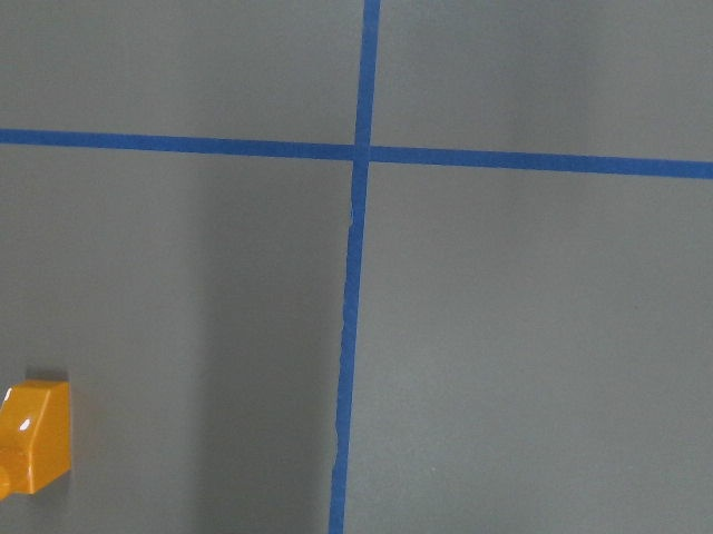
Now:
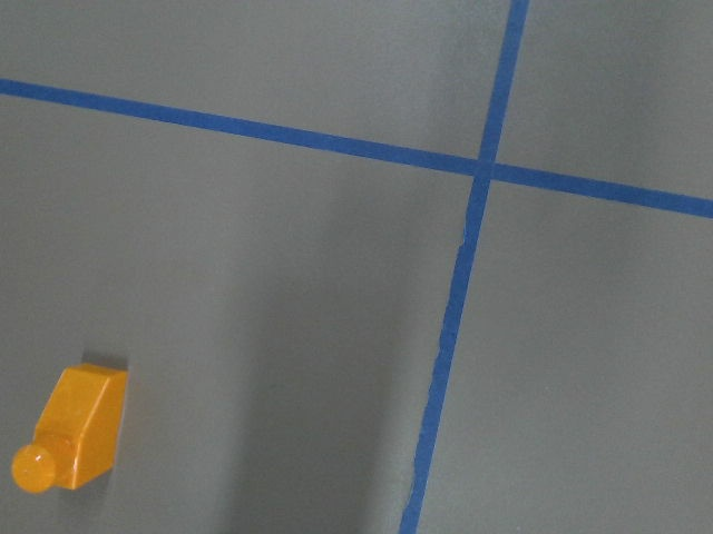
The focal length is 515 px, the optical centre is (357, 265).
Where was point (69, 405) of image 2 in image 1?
[16, 420]
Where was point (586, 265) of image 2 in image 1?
[463, 228]
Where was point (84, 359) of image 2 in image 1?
[26, 377]
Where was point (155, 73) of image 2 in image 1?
[46, 102]
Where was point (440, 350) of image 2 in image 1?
[345, 323]
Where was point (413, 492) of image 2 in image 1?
[339, 451]
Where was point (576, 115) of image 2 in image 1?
[437, 92]
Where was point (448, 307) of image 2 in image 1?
[346, 283]
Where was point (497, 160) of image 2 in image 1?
[372, 143]
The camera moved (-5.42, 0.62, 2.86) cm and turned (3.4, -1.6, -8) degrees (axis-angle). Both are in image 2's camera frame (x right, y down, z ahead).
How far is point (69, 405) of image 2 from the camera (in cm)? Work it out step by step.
Match in image 1: (16, 420)
Lens distortion: small
Corrected for the turn = (16, 420) rotated by (-3.4, 1.6, 8) degrees = (11, 402)
Parallax in x = 11 − 69 = -58 px
Pixels from centre = 11 − 357 = -346 px
Depth = (focal length × move right − pixels from centre × move ahead) ÷ parallax = (515 × (-5.42) − (-346) × 2.86) ÷ (-58) = (-2791.3 − (-989.56)) ÷ (-58) = -1801.74 ÷ (-58) = 31.1 cm
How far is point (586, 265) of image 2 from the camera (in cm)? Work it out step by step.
Match in image 1: (463, 228)
Lens distortion: small
Corrected for the turn = (463, 228) rotated by (-3.4, 1.6, 8) degrees = (480, 275)
Parallax in x = 480 − 586 = -106 px
Pixels from centre = 480 − 357 = 123 px
Depth = (focal length × move right − pixels from centre × move ahead) ÷ parallax = (515 × (-5.42) − 123 × 2.86) ÷ (-106) = (-2791.3 − 351.78) ÷ (-106) = -3143.08 ÷ (-106) = 29.7 cm
